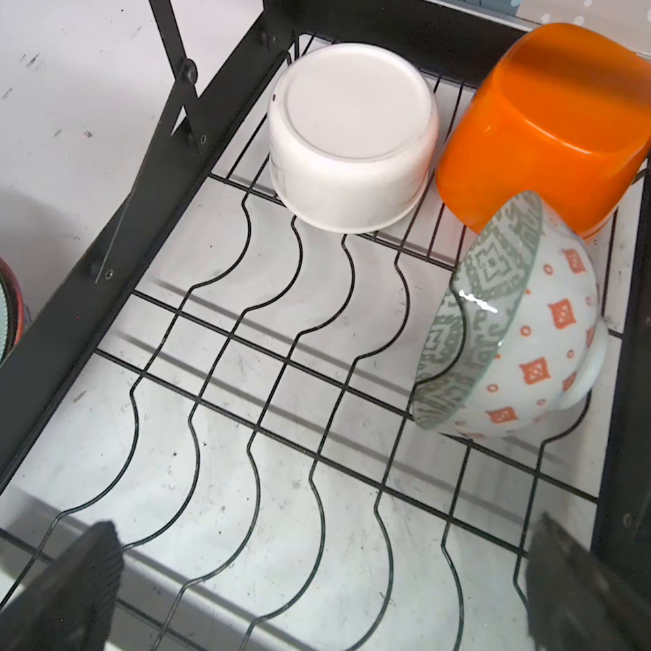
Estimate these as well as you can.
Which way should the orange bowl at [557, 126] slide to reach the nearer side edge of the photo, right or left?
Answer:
right
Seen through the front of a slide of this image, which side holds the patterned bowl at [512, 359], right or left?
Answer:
right
